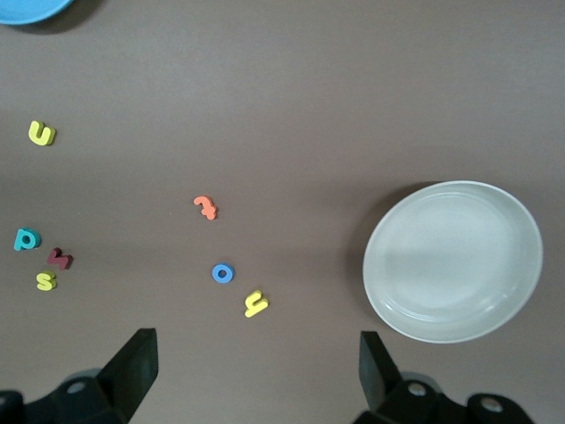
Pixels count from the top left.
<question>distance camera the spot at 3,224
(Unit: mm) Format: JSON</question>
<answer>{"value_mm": 438}</answer>
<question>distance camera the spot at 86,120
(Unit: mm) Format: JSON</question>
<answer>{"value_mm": 399}</answer>
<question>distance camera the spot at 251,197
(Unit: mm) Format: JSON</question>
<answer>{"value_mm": 409}</answer>
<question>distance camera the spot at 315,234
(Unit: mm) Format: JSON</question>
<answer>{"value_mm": 414}</answer>
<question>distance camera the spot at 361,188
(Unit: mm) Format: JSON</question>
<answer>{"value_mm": 396}</answer>
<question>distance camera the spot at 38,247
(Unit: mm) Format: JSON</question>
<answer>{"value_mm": 443}</answer>
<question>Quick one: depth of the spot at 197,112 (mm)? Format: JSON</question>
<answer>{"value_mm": 387}</answer>
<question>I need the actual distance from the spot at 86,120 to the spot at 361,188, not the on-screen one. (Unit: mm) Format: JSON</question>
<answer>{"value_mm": 328}</answer>
